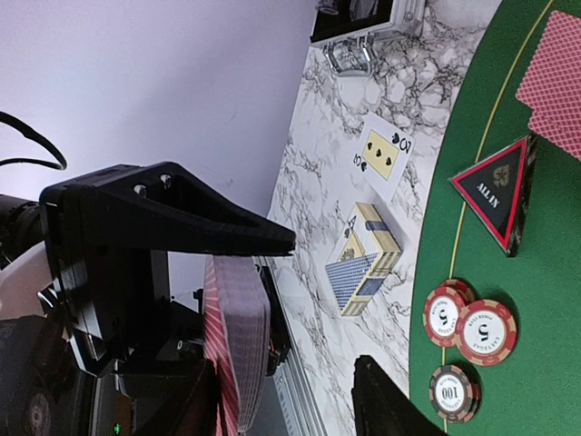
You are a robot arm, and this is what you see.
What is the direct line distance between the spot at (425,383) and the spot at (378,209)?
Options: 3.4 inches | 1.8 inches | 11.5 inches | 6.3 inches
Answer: 6.3 inches
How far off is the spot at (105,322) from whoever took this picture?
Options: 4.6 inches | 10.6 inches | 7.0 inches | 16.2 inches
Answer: 4.6 inches
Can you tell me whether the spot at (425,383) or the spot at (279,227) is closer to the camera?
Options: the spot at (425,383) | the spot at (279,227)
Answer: the spot at (279,227)
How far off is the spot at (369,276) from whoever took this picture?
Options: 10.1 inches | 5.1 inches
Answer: 10.1 inches
